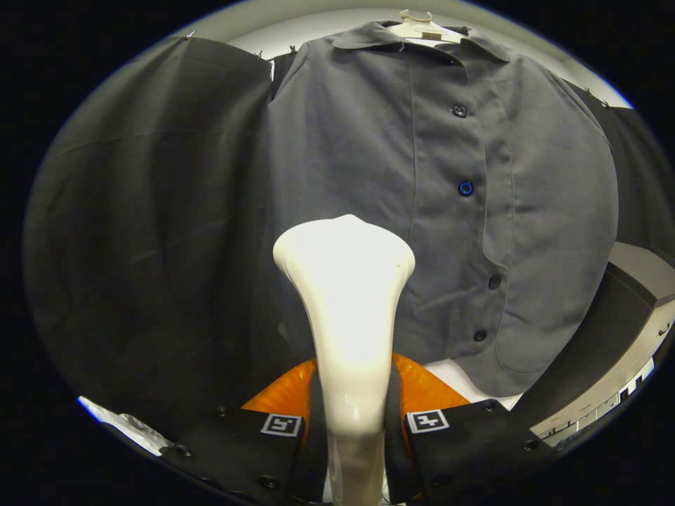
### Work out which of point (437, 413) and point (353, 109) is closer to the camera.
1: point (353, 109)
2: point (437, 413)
2

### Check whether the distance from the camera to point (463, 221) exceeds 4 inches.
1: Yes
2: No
1

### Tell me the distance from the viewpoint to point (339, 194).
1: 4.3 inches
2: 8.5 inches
2

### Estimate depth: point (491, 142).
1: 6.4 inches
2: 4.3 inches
1

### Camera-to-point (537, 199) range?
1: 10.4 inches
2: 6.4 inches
2

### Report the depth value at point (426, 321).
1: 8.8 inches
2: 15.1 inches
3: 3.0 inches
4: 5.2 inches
1

